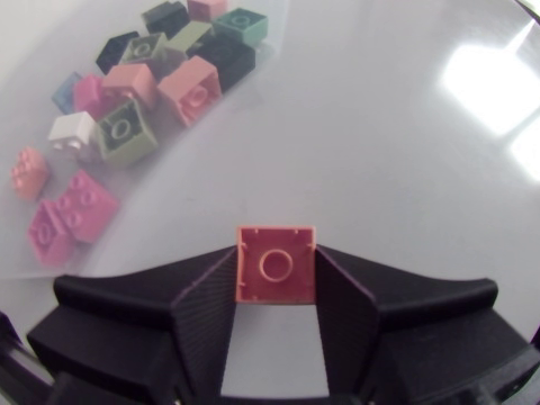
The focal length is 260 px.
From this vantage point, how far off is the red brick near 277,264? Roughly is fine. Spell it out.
Ten centimetres
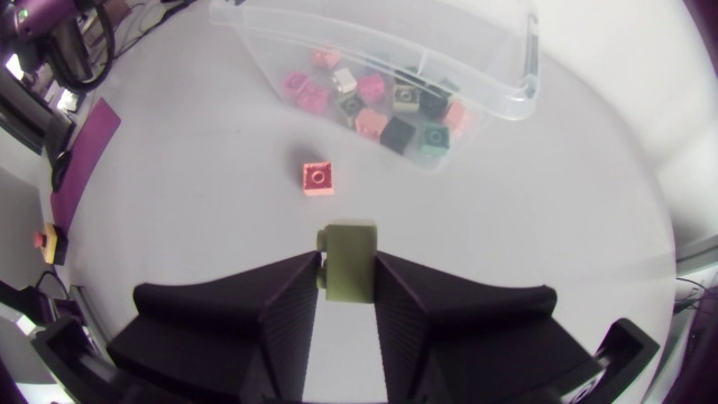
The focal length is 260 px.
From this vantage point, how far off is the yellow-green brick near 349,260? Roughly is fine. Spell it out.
Ten centimetres
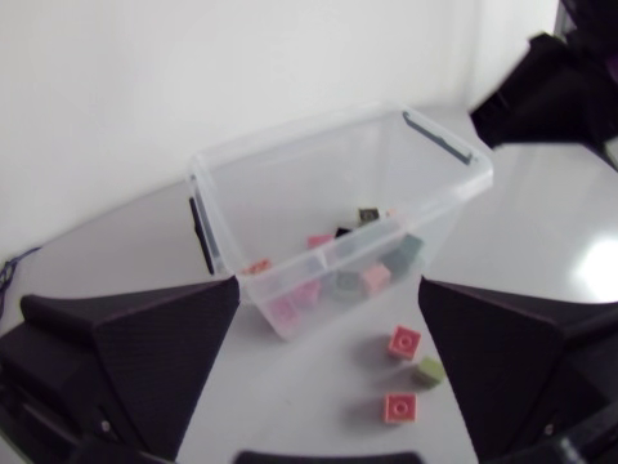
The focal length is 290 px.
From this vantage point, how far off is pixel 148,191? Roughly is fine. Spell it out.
Fifty-five centimetres
